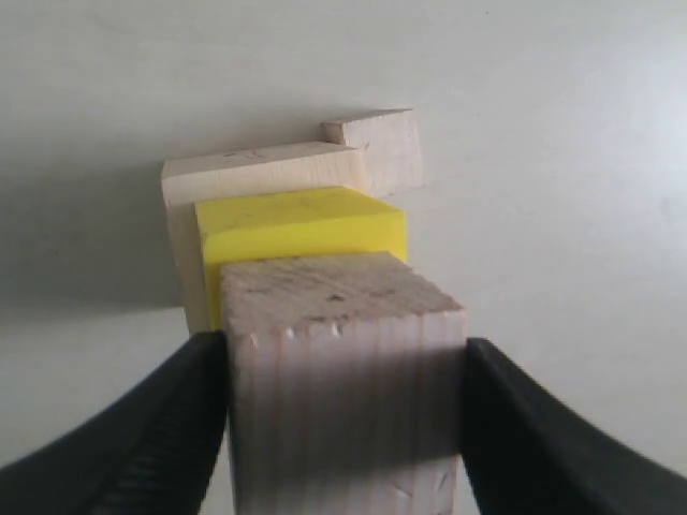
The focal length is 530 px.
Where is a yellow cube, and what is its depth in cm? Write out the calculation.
Position in the image: (325, 220)
Edges: (205, 265), (405, 238)
Apparent size = √((405 - 205)² + (265 - 238)²) = 202 px
Real size ≈ 5.9 cm
Depth = focal length · real size / apparent size = 530 · 5.9 / 202 = 15.5 cm
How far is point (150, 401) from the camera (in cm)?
8.5
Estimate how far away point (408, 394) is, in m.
0.106
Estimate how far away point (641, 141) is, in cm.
34.9
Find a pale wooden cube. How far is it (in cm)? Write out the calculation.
Position in the image: (347, 343)
Edges: (232, 384), (458, 384)
Apparent size = 458 - 232 = 226 px
Real size ≈ 4.6 cm
Depth = focal length · real size / apparent size = 530 · 4.6 / 226 = 10.8 cm
